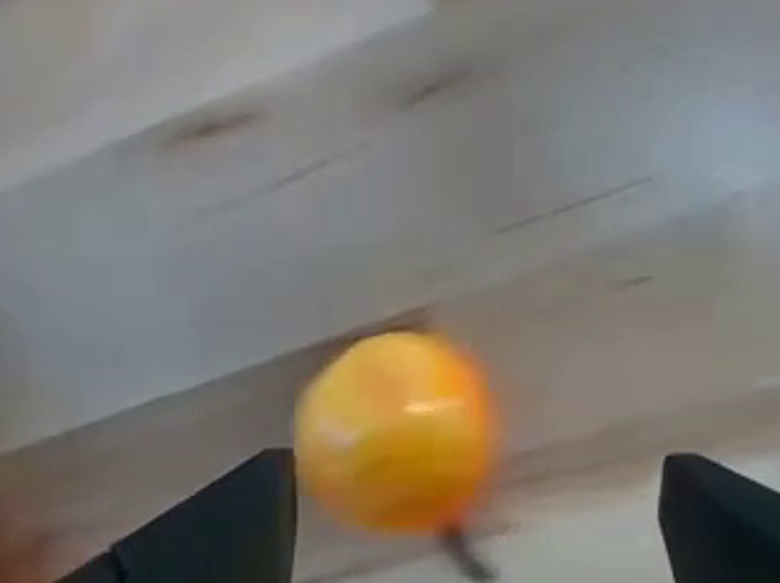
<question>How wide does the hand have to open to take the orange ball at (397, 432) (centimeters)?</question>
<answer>around 3.1cm</answer>
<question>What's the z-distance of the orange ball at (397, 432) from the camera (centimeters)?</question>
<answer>around 12.1cm</answer>
